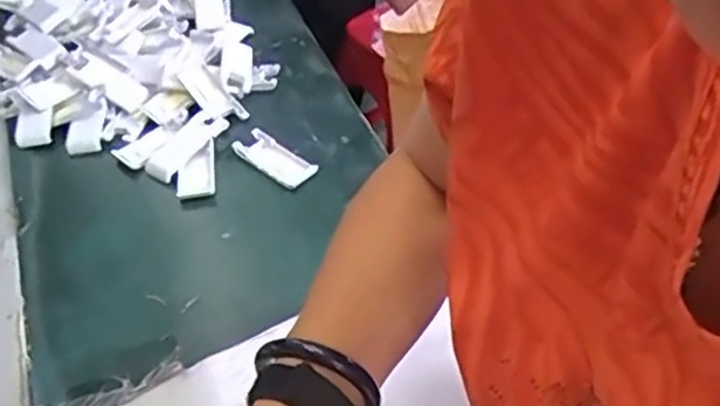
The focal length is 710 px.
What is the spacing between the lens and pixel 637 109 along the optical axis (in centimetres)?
23.8

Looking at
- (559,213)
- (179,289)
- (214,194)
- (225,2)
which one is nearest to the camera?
(559,213)

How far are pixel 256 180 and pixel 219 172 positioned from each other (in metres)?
0.046

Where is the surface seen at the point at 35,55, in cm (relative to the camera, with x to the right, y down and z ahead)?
(-41.7, -18.5, 95.1)

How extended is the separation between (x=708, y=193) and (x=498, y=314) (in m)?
0.115

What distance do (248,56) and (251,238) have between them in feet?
1.083

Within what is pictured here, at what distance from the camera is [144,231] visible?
30.10 inches

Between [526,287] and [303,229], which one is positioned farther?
[303,229]

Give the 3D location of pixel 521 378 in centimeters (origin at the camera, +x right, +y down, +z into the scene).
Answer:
(6.9, 7.5, 29.6)

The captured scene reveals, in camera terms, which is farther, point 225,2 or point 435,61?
point 225,2

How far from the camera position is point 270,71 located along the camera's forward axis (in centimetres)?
94.0

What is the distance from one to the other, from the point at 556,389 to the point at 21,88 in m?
0.826

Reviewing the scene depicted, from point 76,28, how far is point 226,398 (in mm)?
616

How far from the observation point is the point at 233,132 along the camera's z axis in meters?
0.856

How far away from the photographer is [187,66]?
921 mm

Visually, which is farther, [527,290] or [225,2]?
[225,2]

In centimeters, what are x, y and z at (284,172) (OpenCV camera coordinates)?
(-8.3, -3.1, 80.1)

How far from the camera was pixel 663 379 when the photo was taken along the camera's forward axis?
233mm

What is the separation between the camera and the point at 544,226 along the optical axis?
0.273 m

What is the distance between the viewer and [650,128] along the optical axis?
0.236 m

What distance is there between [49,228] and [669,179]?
686mm

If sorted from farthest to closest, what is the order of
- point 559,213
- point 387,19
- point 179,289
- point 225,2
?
point 387,19 → point 225,2 → point 179,289 → point 559,213

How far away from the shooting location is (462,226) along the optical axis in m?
0.303
